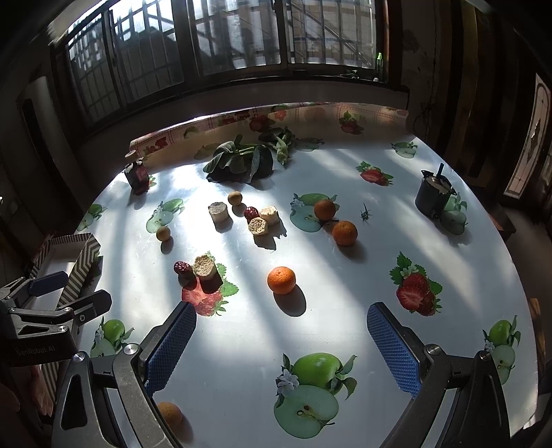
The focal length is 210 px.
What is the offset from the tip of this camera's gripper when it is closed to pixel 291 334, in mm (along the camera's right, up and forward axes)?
(13, -57, 78)

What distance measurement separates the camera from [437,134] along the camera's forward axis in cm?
101.8

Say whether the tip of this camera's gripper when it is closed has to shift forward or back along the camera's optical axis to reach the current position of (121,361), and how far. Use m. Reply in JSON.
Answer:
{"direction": "back", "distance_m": 0.073}

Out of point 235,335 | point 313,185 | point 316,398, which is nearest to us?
point 316,398

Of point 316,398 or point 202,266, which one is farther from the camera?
point 202,266

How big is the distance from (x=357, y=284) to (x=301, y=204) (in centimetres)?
15.9

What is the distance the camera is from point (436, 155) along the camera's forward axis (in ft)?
1.24

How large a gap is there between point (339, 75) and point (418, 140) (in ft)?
2.80

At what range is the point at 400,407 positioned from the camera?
0.14 metres

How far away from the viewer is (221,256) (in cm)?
28.1

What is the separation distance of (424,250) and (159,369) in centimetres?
32.6

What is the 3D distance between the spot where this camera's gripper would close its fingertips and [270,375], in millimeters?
105

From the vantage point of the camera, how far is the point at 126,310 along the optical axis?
231 millimetres

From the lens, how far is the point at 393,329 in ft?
0.26

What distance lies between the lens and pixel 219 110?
1.11m

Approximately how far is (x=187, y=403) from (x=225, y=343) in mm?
84

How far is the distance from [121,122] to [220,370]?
69.69 inches

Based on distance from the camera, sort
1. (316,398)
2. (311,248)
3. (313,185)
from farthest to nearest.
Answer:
(313,185) → (311,248) → (316,398)

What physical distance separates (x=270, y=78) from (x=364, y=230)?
3.800 ft

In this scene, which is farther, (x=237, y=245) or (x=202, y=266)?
(x=237, y=245)

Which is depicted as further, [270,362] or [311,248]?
[311,248]

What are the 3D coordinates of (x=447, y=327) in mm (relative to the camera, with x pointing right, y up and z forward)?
(206, -100, 182)

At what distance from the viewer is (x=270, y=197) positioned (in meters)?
0.35

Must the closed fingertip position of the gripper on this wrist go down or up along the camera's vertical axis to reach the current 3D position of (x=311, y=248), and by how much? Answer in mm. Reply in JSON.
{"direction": "up", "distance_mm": 32}

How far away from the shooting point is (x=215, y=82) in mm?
1030

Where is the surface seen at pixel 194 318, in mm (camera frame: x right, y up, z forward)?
(-48, -42, 111)

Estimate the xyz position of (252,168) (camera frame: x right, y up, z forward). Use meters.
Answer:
(-0.047, 0.144, 0.379)
